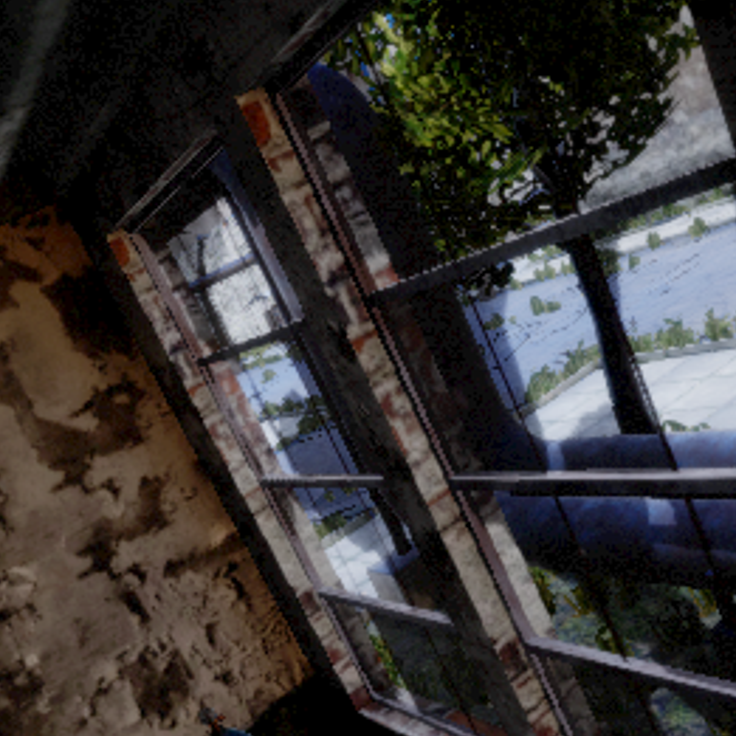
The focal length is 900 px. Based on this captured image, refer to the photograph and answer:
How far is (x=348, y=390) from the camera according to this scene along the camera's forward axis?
141 inches

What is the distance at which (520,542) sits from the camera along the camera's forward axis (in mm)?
6986

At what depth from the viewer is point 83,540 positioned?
5.14 m

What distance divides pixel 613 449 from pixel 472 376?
1.74 meters

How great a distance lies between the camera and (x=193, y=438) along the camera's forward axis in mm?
5431

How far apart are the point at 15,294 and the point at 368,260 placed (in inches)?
102

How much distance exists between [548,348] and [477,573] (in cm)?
1593

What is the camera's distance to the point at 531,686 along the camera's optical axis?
364 cm

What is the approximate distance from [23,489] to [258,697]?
197 cm

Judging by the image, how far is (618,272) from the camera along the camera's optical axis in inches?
922

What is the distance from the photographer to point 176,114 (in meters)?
3.70

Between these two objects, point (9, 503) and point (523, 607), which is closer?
point (523, 607)

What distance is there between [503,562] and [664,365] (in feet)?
36.6

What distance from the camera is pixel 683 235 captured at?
80.4 feet

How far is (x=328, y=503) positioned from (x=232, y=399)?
10006 mm

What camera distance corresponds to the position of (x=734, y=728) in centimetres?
516

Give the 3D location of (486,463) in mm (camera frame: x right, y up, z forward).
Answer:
(1143, -998, 8801)

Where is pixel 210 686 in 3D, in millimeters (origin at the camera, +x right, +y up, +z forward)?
(-997, -2024, 5382)

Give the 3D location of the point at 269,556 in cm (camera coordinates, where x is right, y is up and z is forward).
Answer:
(-60, -117, 534)
